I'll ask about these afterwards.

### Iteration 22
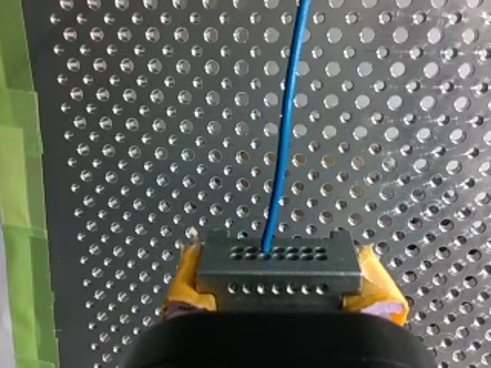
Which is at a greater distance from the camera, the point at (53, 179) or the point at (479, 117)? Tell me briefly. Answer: The point at (53, 179), by depth.

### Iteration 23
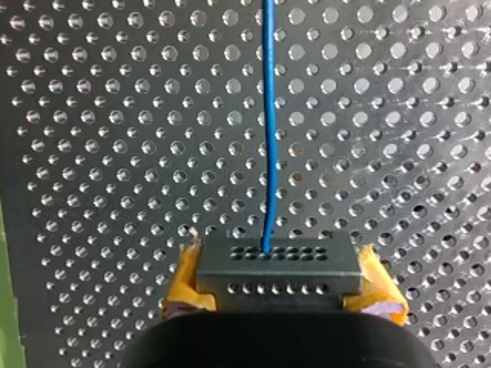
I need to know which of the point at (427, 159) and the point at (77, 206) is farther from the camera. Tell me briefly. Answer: That would be the point at (77, 206).
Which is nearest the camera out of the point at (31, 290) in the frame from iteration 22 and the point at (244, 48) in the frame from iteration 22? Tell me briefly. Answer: the point at (244, 48) in the frame from iteration 22
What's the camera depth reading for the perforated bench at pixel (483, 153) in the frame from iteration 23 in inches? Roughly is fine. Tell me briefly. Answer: It's roughly 11 in from the lens.
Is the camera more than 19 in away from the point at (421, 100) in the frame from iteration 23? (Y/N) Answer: N
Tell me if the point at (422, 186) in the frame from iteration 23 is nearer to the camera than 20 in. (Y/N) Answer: Y
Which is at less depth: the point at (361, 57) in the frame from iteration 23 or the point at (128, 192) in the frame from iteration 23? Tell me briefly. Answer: The nearer one is the point at (361, 57) in the frame from iteration 23.
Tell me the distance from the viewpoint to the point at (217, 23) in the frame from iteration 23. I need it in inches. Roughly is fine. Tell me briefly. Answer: Its depth is about 11 in.
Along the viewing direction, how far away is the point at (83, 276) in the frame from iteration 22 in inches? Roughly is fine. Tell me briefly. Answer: 15 in.
